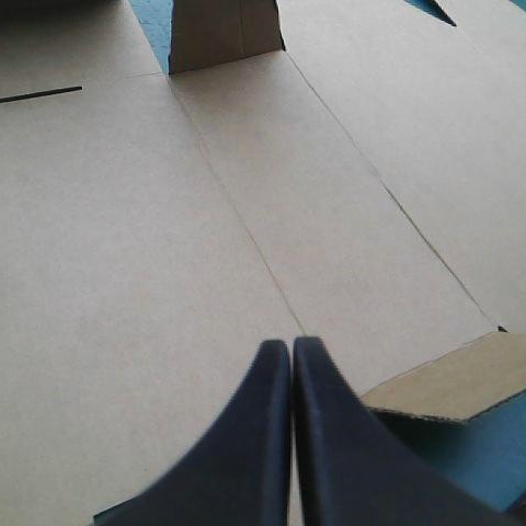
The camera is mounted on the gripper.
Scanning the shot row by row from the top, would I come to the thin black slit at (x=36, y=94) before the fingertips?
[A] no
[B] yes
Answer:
B
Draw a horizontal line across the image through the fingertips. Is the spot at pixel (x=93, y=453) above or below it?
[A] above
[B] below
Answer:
B
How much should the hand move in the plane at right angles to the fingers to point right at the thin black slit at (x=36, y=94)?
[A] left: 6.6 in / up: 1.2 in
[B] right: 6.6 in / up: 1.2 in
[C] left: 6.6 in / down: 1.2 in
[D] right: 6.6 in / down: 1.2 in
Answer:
A
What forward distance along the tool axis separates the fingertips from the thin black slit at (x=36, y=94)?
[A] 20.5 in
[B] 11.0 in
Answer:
B
